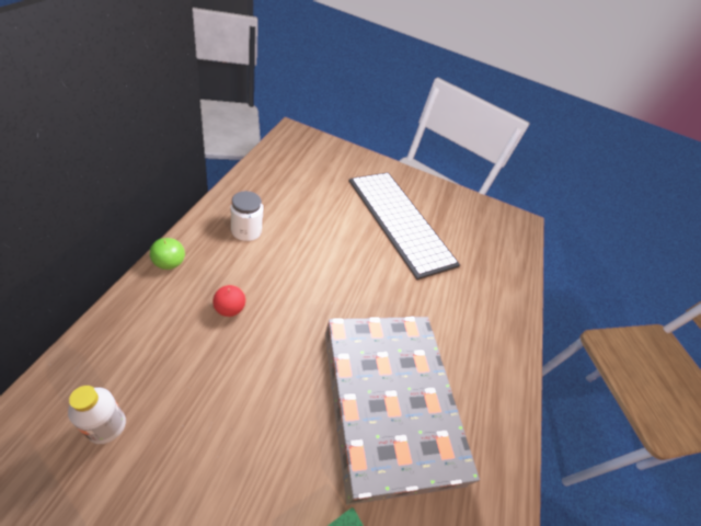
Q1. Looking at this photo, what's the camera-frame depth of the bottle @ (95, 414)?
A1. 52.3 cm

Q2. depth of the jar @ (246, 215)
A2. 82.2 cm

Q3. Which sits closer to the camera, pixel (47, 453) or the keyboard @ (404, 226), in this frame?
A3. pixel (47, 453)

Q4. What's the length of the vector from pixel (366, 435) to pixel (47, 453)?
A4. 45.7 cm

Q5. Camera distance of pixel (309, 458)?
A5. 62.6 cm

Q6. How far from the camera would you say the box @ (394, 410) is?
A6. 65.0 cm

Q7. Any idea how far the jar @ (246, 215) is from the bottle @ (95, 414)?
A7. 44.0 cm

